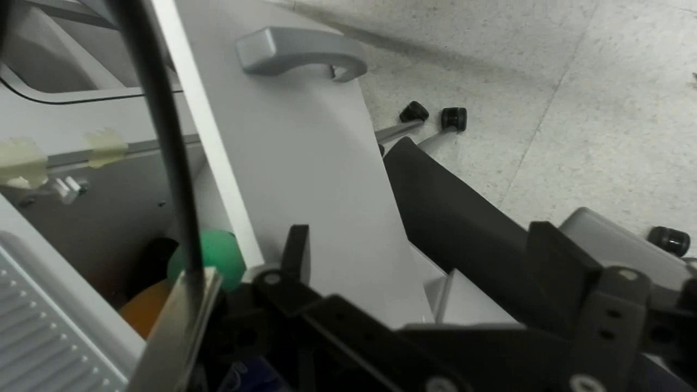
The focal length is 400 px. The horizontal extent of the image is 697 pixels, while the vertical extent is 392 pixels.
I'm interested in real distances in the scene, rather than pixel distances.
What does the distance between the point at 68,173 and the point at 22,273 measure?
9.1cm

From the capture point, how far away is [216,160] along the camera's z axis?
149 mm

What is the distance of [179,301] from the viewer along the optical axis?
10.3 centimetres

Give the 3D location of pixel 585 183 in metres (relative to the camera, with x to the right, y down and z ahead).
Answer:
(0.487, -0.025, 0.817)

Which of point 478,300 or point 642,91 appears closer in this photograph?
point 478,300

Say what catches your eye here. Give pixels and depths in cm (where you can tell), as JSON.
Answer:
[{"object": "orange sponge", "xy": [142, 310], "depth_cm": 34.4}, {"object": "green sponge", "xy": [224, 256], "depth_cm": 33.5}, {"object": "dark strip", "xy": [169, 141]}]

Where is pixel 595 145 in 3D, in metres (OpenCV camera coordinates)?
(0.494, -0.100, 0.795)

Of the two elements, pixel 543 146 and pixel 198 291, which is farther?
pixel 543 146

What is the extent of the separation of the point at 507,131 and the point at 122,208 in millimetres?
764

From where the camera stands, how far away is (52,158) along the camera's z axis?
217mm

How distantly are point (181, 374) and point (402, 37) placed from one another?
907 millimetres

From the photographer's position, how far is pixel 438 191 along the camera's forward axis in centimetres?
44.6

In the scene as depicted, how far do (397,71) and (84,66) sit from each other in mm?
684

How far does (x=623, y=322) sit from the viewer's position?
0.277 feet

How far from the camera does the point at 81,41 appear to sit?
1.204 feet

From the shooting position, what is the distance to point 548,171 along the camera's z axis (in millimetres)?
838

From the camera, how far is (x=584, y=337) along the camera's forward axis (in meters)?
0.080
